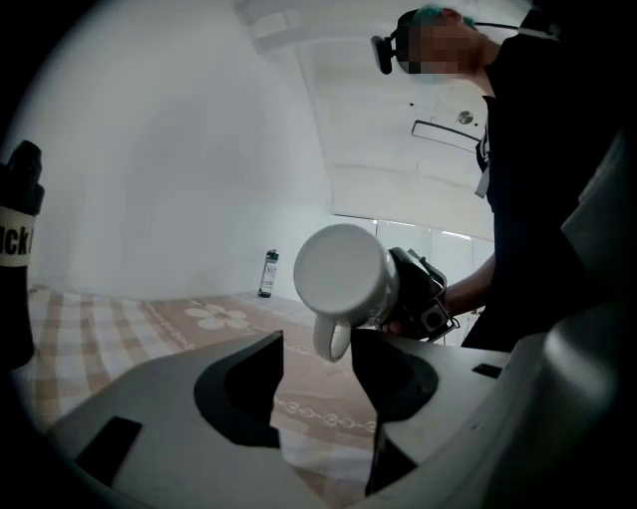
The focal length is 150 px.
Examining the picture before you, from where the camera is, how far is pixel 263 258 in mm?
893

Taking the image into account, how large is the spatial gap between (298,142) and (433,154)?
8.448 ft

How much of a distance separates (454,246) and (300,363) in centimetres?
400.6

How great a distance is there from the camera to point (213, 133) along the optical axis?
387 millimetres

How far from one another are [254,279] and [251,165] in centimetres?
60.9

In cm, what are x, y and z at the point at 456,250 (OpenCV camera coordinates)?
(315.2, -8.5, 272.6)

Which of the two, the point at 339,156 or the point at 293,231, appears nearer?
the point at 293,231

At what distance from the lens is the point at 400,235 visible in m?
2.997

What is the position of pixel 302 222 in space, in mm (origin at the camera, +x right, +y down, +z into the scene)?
(-162, -325, 1496)

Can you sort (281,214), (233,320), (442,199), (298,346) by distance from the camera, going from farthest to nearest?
(442,199)
(281,214)
(233,320)
(298,346)

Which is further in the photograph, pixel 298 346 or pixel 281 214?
pixel 281 214

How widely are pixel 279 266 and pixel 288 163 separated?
2.543 feet

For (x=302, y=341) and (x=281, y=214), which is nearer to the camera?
(x=302, y=341)

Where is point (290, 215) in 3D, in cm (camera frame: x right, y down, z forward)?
(-22.7, -31.7, 118.5)

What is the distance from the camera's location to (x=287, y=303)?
2.482 ft

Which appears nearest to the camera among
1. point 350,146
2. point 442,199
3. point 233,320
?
point 233,320

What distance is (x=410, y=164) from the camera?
2.426m

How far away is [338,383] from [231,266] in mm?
628

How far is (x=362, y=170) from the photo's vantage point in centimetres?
283.9

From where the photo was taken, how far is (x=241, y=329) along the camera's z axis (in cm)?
34.0

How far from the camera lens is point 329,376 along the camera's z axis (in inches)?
9.09

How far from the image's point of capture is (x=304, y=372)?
232 mm

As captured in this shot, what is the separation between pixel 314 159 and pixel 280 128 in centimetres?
82.7
